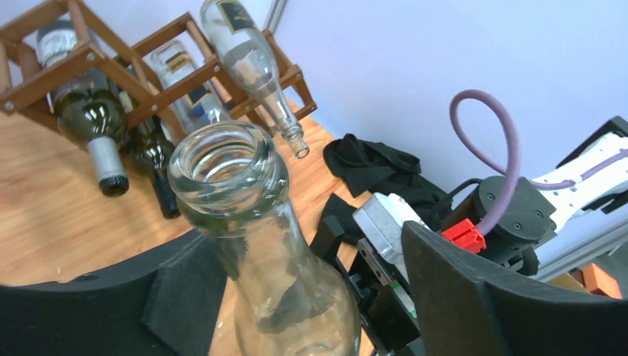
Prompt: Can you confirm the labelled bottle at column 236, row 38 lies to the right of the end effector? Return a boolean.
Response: false

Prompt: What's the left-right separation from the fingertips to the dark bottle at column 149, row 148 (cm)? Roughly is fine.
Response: Taken left-right from the claw, the dark bottle at column 149, row 148 is located 26 cm left.

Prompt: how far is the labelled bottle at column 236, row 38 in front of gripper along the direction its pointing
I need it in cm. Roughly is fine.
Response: The approach-axis offset between the TCP and the labelled bottle at column 236, row 38 is 40 cm.

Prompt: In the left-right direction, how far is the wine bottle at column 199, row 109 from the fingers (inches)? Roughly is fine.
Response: I need to move sideways to line up with the wine bottle at column 199, row 109, and the move is 7 in left.

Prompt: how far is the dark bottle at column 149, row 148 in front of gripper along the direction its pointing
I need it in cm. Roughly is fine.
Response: The forward offset of the dark bottle at column 149, row 148 from the gripper's fingertips along the tool axis is 25 cm.

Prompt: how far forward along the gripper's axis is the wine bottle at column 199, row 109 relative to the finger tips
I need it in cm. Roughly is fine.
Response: In the pointing direction, the distance still to close between the jaws and the wine bottle at column 199, row 109 is 30 cm.

